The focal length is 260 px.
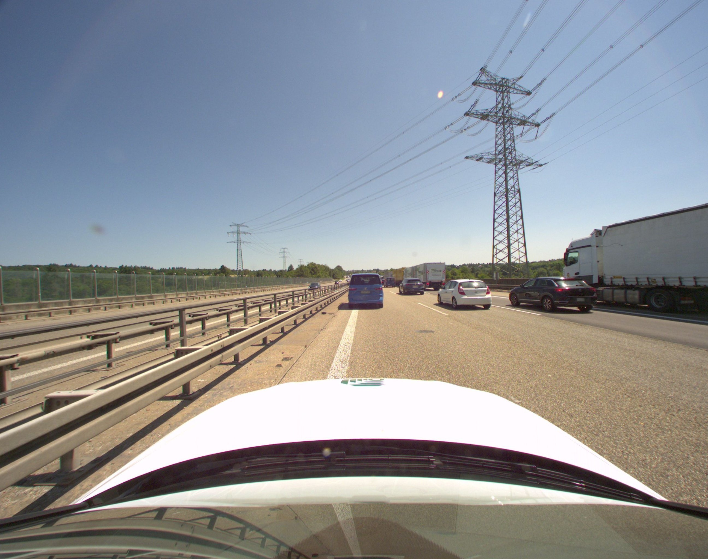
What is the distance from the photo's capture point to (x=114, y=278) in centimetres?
2528

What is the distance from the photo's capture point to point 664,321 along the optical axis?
858 cm

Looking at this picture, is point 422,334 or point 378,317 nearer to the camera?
point 422,334

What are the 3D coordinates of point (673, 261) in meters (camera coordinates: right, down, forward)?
(12.28, -0.64, 10.35)

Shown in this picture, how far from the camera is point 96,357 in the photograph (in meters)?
5.87

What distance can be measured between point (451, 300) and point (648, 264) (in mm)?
8040

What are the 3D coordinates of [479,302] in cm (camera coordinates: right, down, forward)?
(567, 113, 1246)

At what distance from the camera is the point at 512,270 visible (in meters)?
70.3

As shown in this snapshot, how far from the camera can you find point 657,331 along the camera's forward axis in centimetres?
705

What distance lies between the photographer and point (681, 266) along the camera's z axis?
33.0ft

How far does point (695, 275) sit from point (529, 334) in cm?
827

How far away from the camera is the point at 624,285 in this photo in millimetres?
13298

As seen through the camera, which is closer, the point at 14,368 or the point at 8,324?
the point at 14,368

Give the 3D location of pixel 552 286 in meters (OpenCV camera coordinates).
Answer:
(8.42, 0.38, 11.53)

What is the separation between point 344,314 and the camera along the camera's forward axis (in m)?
11.7

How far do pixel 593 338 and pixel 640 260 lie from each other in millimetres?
8654

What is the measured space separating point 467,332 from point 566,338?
87.9 inches

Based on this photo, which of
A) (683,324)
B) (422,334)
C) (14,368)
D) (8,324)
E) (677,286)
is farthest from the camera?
(8,324)

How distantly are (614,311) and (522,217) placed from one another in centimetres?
7238

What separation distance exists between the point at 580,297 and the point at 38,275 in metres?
33.6

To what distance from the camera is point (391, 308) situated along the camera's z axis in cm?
1366

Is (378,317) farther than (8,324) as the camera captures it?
No

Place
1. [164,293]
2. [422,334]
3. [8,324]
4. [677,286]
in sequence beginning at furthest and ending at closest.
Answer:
1. [164,293]
2. [8,324]
3. [677,286]
4. [422,334]
